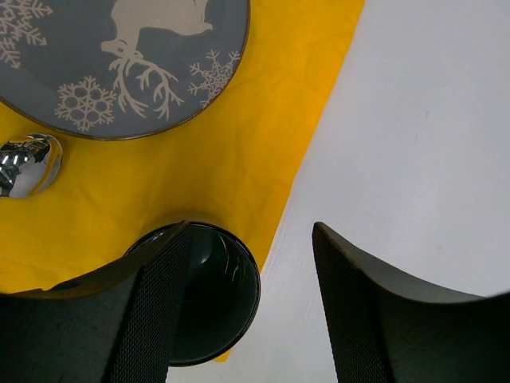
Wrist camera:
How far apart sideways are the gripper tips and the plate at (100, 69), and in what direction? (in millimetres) Should be 118 mm left.
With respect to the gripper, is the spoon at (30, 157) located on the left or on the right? Left, judging by the image.
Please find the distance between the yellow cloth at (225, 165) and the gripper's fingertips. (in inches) That's about 5.1 in.
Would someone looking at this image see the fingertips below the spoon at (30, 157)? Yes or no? Yes.
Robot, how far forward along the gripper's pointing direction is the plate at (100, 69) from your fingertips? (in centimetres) Roughly 14.2 cm ahead of the tips.
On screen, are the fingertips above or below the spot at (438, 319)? In the picture, the fingertips are above the spot at (438, 319).
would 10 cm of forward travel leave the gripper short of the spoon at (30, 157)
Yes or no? No
